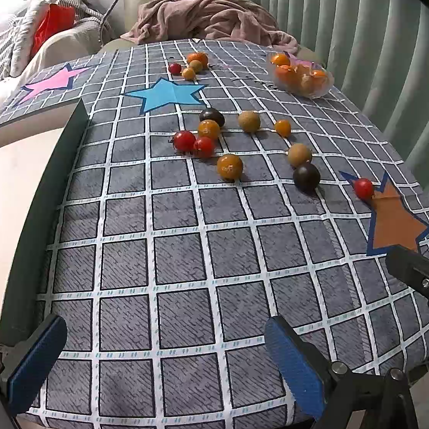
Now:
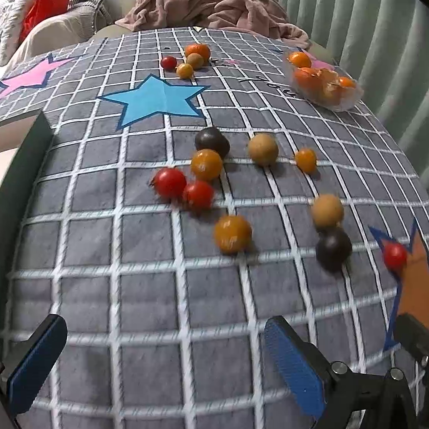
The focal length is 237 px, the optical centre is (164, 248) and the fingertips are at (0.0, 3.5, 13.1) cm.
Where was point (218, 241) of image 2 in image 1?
[220, 170]
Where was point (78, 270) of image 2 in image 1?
[119, 195]
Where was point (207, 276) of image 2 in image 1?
[214, 193]
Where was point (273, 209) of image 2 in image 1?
[258, 157]
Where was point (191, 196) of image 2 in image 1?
[199, 146]
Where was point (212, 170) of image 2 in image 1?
[213, 132]
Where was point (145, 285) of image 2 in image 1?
[171, 199]
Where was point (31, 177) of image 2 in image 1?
[75, 145]
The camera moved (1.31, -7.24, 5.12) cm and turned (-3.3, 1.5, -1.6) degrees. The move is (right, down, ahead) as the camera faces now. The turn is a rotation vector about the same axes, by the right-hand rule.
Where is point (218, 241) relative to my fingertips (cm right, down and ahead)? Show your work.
In image 1: (220, 170)
Lens distortion: too large to triangulate
Depth: about 13.7 cm
Right of the camera = (x - centre x) * depth / focal length = (218 - 164) * 13.7 / 237 = 3.1 cm
Down from the camera = (y - centre y) * depth / focal length = (241 - 248) * 13.7 / 237 = -0.4 cm
Offset = (right, down, depth) - fingertips = (3.1, -0.4, 13.7) - (0.0, 3.5, 13.1) = (3.1, -3.9, 0.6) cm
Between the fingers? no
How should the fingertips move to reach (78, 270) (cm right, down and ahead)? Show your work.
In image 1: (119, 195)
Lens distortion: small
Corrected for the turn = (119, 195) rotated by (3.3, -1.5, 1.6) degrees = (114, 179)
Shift in y = 179 - 270 = -91 px
Pixels from centre = 179 - 248 = -69 px
Depth = (focal length * move down - pixels from centre * move ahead) / shift = (237 * (-7.24) - (-69) * 5.12) / (-91) = (-1715.88 - (-353.28)) / (-91) = -1362.6 / (-91) = 15.0 cm
Right of the camera: about -5.8 cm
Down from the camera: about 1.5 cm
Offset = (right, down, depth) - fingertips = (-5.8, 1.5, 15.0) - (0.0, 3.5, 13.1) = (-5.8, -2.0, 1.9) cm
Between the fingers? no
